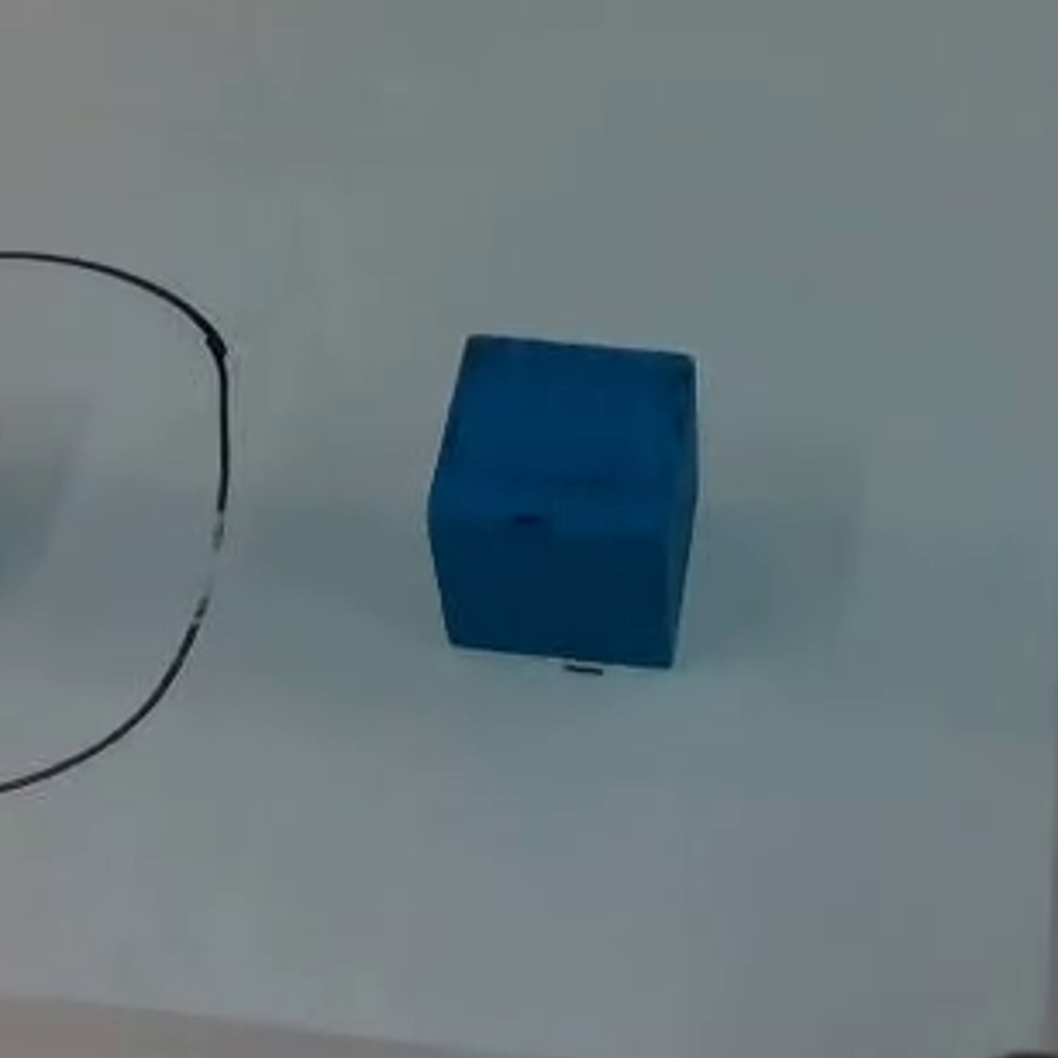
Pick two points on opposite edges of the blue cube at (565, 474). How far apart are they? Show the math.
True size ≈ 6.8 cm
Opposite edges: (547, 657), (579, 345)
Size in the image = √((579 − 547)² + (657 − 345)²) = 314 px
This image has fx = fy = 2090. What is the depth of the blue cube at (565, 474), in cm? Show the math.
Distance = focal length × true size ÷ size in the image = 2090 × 6.8 ÷ 314 = 45.3 cm
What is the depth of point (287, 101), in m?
0.56
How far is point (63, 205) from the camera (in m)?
0.54
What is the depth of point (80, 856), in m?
0.43
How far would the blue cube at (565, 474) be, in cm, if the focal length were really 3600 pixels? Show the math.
Distance = focal length × true size ÷ size in the image = 3600 × 6.8 ÷ 314 = 78.0 cm
